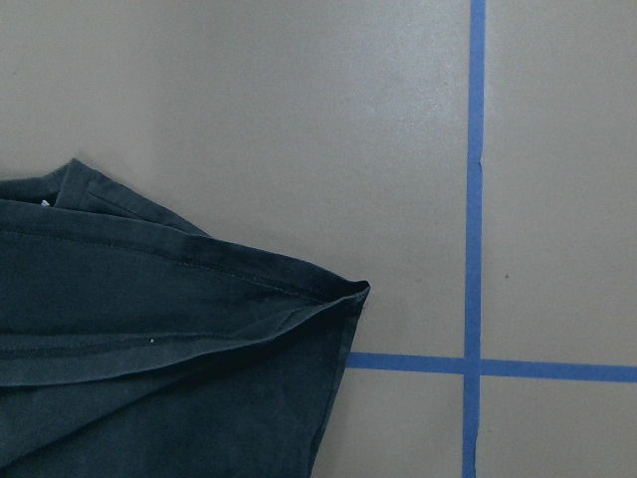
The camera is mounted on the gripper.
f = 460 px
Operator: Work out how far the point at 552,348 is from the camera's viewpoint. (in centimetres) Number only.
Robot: 28.5
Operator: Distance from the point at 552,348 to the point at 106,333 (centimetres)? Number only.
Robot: 28.1
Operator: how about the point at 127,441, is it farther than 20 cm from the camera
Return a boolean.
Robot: True
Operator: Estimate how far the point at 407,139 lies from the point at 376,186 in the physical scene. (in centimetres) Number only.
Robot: 3.8
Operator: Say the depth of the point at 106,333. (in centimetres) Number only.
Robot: 29.5
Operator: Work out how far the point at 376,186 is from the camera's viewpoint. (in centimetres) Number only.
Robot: 30.3
